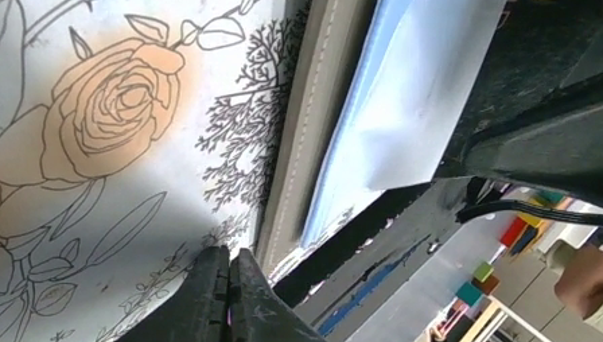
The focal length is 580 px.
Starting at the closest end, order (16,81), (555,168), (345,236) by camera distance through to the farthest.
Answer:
(16,81) → (555,168) → (345,236)

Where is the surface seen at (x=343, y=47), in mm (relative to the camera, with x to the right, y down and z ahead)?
(8, -25, 120)

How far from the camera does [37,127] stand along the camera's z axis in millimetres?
78

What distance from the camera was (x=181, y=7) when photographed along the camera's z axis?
0.284 feet

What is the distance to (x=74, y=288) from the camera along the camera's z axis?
0.357 ft

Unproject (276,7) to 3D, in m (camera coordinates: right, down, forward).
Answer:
(-0.005, -0.030, 0.105)

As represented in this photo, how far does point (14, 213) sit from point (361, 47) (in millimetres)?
76

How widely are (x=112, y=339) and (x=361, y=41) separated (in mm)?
89

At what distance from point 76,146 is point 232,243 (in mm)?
70

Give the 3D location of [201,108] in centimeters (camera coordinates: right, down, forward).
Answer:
(-1.9, -1.2, 10.6)

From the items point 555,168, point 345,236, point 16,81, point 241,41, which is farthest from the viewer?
point 345,236

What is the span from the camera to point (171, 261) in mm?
133

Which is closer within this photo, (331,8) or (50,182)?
(50,182)

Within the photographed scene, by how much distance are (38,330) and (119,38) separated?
6.2 centimetres

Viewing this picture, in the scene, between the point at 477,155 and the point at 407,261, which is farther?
the point at 407,261

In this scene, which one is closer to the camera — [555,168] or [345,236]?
[555,168]

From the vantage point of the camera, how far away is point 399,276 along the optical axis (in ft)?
1.179

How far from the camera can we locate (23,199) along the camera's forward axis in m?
0.084

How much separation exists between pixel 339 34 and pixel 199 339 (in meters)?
0.064

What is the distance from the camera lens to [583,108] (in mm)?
143

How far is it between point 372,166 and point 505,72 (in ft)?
0.158

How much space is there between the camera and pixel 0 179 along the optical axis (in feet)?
0.257

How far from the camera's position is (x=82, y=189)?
3.67 inches
